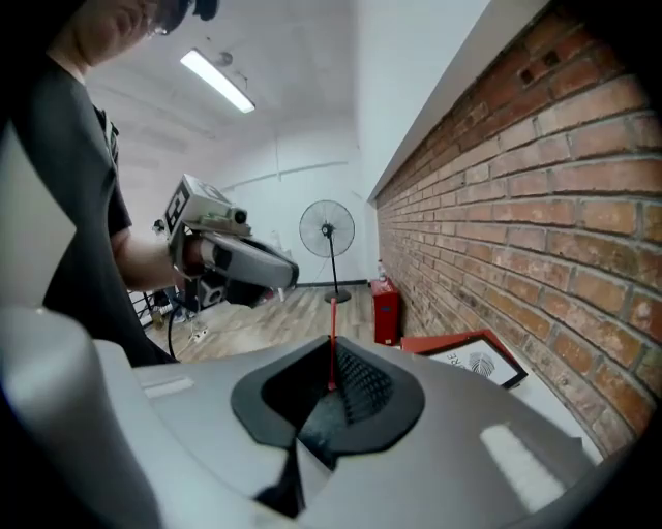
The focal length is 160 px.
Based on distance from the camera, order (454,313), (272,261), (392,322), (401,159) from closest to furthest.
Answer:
(272,261) < (454,313) < (401,159) < (392,322)

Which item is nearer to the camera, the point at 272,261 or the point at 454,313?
the point at 272,261

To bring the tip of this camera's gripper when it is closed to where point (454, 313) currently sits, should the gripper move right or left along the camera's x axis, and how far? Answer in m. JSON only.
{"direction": "right", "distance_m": 0.504}

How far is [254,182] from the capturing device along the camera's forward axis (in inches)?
104.60

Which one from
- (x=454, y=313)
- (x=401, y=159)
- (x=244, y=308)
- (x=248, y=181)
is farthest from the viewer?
(x=248, y=181)

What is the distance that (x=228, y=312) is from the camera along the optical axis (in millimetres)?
2145

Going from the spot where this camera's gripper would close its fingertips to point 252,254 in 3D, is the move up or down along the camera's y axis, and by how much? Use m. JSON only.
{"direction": "up", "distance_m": 0.059}

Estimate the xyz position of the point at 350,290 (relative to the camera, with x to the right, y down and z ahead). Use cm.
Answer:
(26.8, 53.2, 272.0)

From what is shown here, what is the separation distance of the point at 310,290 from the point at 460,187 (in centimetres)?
270.2

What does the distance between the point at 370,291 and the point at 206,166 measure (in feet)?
14.75

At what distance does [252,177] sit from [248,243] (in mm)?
3309

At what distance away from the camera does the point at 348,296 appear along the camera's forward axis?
245.2 cm

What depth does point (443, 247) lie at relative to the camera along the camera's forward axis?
622mm

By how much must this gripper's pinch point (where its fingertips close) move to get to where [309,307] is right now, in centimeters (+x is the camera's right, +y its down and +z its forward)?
(-37.0, 64.1, 214.0)

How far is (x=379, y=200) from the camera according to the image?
2.10 meters

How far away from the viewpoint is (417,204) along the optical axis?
2.791 ft

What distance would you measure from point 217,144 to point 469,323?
4.71 meters

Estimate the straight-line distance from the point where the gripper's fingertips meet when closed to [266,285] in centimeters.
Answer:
7.0

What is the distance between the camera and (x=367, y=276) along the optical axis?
2.82 meters

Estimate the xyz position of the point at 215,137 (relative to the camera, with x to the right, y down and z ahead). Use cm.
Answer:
(-272.8, -281.9, 245.6)

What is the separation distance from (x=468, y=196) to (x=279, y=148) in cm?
314.4

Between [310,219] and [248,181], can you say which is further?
[248,181]

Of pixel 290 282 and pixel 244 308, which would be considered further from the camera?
pixel 244 308

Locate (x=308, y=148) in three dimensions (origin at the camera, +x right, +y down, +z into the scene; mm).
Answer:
(-469, -2013, 2395)

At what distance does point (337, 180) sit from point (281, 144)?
1.31 meters

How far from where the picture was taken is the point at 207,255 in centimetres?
13.1

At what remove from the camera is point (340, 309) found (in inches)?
83.35
